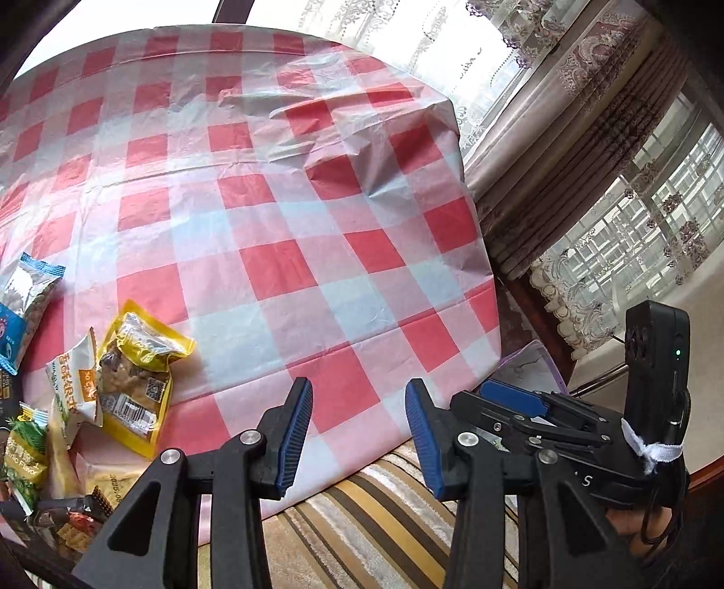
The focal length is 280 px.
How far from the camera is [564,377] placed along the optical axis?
4.568 ft

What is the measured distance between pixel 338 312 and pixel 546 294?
175.1 cm

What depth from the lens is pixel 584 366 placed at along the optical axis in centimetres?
125.9

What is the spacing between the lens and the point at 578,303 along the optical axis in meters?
1.298

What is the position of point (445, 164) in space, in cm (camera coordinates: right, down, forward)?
(10.7, -18.0, 29.2)

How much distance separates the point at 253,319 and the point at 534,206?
1.606 meters

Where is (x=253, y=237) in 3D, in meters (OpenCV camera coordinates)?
(-0.095, -0.069, 0.237)

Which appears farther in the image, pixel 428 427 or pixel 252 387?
pixel 252 387

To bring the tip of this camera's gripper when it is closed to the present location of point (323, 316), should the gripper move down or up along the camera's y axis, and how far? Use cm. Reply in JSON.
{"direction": "up", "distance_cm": 3.2}

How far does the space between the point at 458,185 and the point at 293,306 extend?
237 millimetres

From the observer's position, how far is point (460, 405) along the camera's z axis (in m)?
0.156

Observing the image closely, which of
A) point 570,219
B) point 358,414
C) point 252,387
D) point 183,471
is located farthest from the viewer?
point 570,219

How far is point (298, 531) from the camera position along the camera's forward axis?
4.64 inches

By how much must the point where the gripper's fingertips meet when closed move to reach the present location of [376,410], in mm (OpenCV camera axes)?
(15, 39, 74)

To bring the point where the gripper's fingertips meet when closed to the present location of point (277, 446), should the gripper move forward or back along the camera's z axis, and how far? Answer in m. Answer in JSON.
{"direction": "back", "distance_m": 0.057}

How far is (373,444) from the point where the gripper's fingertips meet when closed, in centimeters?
8.6

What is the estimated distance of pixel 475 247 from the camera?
0.314 meters

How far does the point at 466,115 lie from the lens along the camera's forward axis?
0.749 m

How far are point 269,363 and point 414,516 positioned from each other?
14.0cm

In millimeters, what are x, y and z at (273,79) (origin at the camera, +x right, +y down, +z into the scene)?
(-130, -361, 305)

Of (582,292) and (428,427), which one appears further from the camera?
(582,292)

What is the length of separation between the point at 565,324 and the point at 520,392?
1703 mm

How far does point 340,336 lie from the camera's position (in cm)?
22.5

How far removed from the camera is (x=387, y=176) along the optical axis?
1.032 ft

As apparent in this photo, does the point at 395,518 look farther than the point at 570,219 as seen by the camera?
No

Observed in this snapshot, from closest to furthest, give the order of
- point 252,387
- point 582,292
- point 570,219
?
point 252,387, point 570,219, point 582,292

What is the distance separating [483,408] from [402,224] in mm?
245
